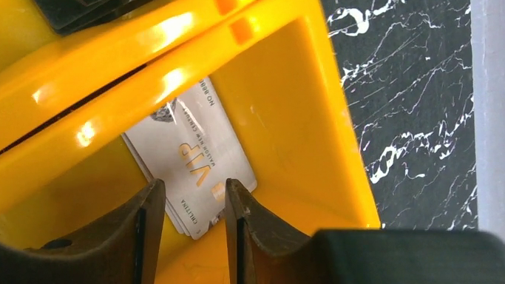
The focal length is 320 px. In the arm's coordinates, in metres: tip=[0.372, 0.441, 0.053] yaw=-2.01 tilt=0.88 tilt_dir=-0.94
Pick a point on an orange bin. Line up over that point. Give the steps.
Orange bin: at (298, 92)
Going straight down, the gripper lands at: (169, 175)
Error right in the picture ≈ 0.027 m
Error up in the picture ≈ 0.041 m
Picture right, in the arm's axes = (cos(yaw), sin(yaw)) = (cos(-2.01), sin(-2.01)) = (-0.425, -0.905)
Picture up, in the arm's axes = (-sin(yaw), cos(yaw)) = (0.905, -0.425)
Move = error right * picture right + error up * picture up = 0.027 * (-0.425, -0.905) + 0.041 * (0.905, -0.425) = (0.026, -0.042) m
New position = tip + move = (0.372, 0.441) + (0.026, -0.042) = (0.398, 0.399) m
Distance to move = sqrt(0.026^2 + (-0.042)^2) = 0.049 m
Lined up before the move (within 0.02 m)? 0.049 >= 0.02, so no
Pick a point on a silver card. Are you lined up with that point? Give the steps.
Silver card: at (195, 163)
Going straight down, the gripper lands at: (169, 175)
Error right in the picture ≈ 0.015 m
Error up in the picture ≈ 0.005 m
Picture right, in the arm's axes = (cos(yaw), sin(yaw)) = (cos(-2.01), sin(-2.01)) = (-0.425, -0.905)
Picture up, in the arm's axes = (-sin(yaw), cos(yaw)) = (0.905, -0.425)
Move = error right * picture right + error up * picture up = 0.015 * (-0.425, -0.905) + 0.005 * (0.905, -0.425) = (-0.002, -0.016) m
New position = tip + move = (0.372, 0.441) + (-0.002, -0.016) = (0.370, 0.425) m
Distance to move = sqrt((-0.002)^2 + (-0.016)^2) = 0.016 m
Lined up (within 0.02 m)? 0.016 < 0.02, so yes
